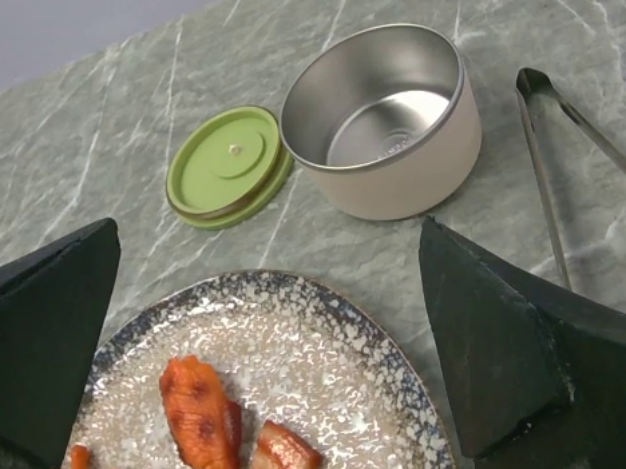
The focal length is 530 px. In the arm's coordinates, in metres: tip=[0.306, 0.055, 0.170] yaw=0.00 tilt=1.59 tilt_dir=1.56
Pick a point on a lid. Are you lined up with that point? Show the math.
Lid: at (230, 167)
Where the gripper would land, going straight down: (421, 385)
Gap right in the image ≈ -0.123 m
Gap up in the image ≈ 0.189 m
Image right, in the arm's axes = (cos(yaw), sin(yaw)) = (cos(0.00), sin(0.00)) = (1.000, 0.000)
Image up, in the arm's axes = (-sin(yaw), cos(yaw)) = (0.000, 1.000)
Move = gap right × image right + gap up × image up = -0.123 × (1.000, 0.000) + 0.189 × (0.000, 1.000) = (-0.123, 0.189) m
New position = tip + move = (0.306, 0.055) + (-0.123, 0.189) = (0.183, 0.244) m
Length of the move = √((-0.123)² + 0.189²) = 0.225 m
Lined up (within 0.02 m)? 0.225 ≥ 0.02, so no
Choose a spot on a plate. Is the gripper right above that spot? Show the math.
Plate: at (298, 357)
Where the gripper would land, going straight down: (421, 385)
Gap right in the image ≈ -0.069 m
Gap up in the image ≈ 0.030 m
Image right, in the arm's axes = (cos(yaw), sin(yaw)) = (cos(0.00), sin(0.00)) = (1.000, 0.000)
Image up, in the arm's axes = (-sin(yaw), cos(yaw)) = (0.000, 1.000)
Move = gap right × image right + gap up × image up = -0.069 × (1.000, 0.000) + 0.030 × (0.000, 1.000) = (-0.069, 0.030) m
New position = tip + move = (0.306, 0.055) + (-0.069, 0.030) = (0.237, 0.085) m
Length of the move = √((-0.069)² + 0.030²) = 0.075 m
Lined up (within 0.02 m)? 0.075 ≥ 0.02, so no
